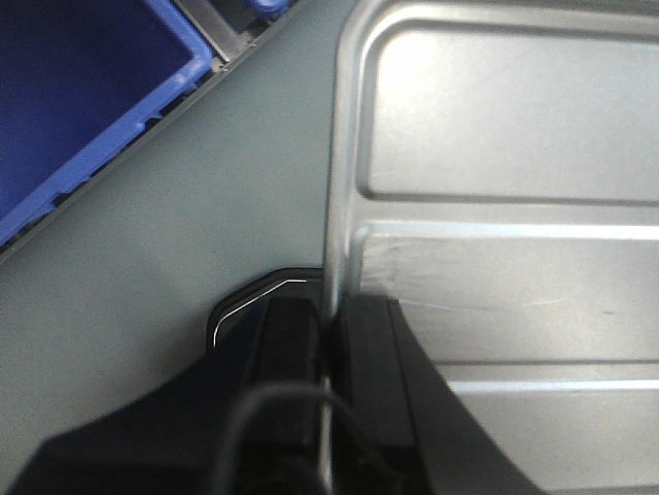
depth to the surface at x=369, y=427 (millimeters): 72
silver tray (x, y): x=494, y=156
real distance the surface at x=509, y=43 to the surface at x=100, y=347 (millimeters): 945
